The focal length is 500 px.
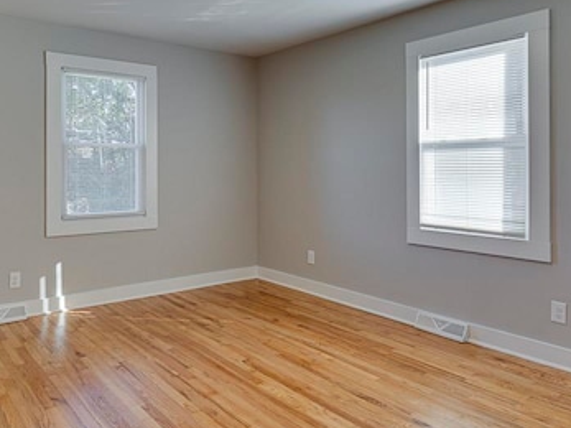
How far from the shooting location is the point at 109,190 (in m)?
4.59

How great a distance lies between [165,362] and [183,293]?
175cm

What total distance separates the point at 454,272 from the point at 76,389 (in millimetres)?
2678

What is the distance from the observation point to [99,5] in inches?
143

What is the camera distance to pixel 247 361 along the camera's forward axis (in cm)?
327

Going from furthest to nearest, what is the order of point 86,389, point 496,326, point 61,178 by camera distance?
point 61,178 > point 496,326 > point 86,389

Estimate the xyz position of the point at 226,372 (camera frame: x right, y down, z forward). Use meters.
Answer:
(-0.37, 0.95, 3.09)

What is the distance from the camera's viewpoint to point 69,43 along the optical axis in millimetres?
4175

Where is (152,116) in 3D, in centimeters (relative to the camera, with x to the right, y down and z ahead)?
(-131, -96, 473)

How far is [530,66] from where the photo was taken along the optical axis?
3.24 metres

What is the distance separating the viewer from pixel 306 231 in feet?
16.7

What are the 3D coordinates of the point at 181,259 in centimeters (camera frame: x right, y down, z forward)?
(-107, 45, 510)

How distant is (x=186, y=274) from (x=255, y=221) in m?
1.02

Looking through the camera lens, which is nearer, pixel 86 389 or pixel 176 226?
pixel 86 389

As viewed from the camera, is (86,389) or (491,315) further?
(491,315)

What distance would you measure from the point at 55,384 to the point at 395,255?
269 cm

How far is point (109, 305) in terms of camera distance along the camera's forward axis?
4.51 meters

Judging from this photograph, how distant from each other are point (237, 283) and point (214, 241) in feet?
1.71

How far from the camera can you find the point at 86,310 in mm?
4347

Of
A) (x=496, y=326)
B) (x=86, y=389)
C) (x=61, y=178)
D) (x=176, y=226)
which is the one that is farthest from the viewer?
(x=176, y=226)

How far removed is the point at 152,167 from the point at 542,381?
3563 millimetres

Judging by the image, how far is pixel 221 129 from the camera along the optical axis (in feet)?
17.4
